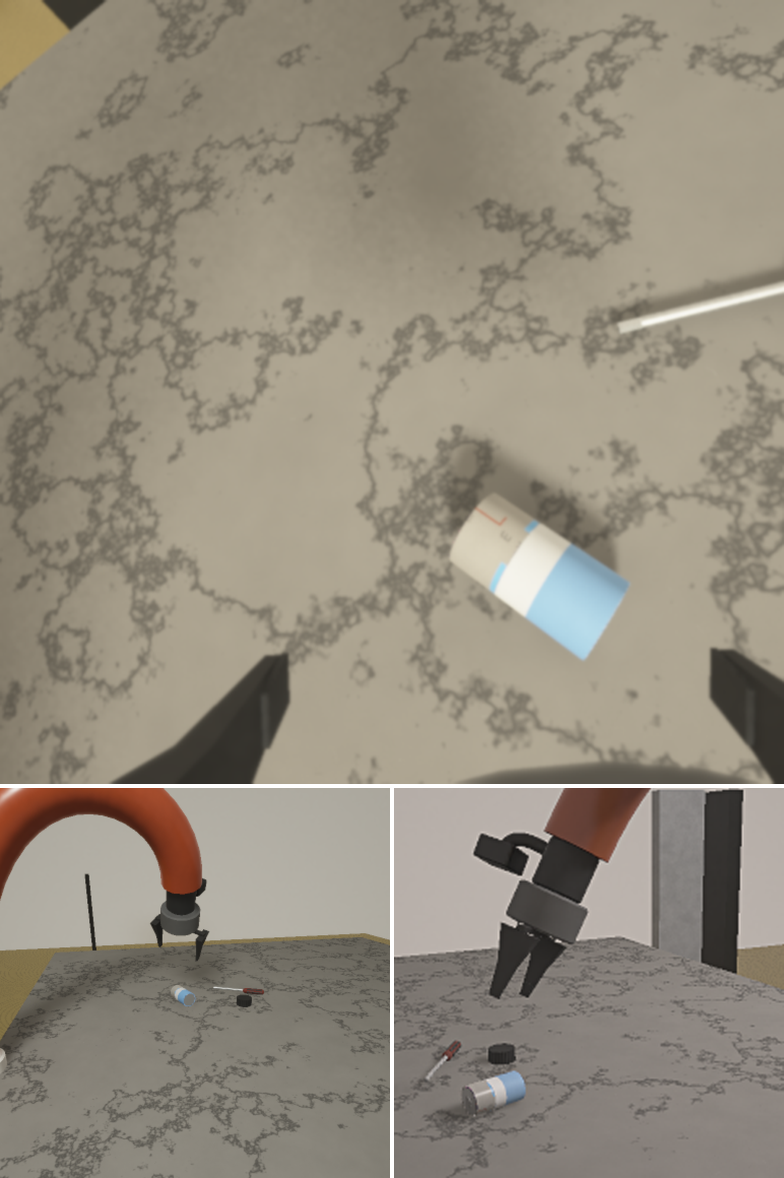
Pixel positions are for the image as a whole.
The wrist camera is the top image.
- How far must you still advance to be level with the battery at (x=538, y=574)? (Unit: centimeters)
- Looking down the gripper's axis, the fingertips are behind the battery at (x=538, y=574) by 9.1 centimeters.
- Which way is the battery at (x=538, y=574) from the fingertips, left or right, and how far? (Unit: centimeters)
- The left/right displacement of the battery at (x=538, y=574) relative to the tool tip is 2.4 centimeters to the right.
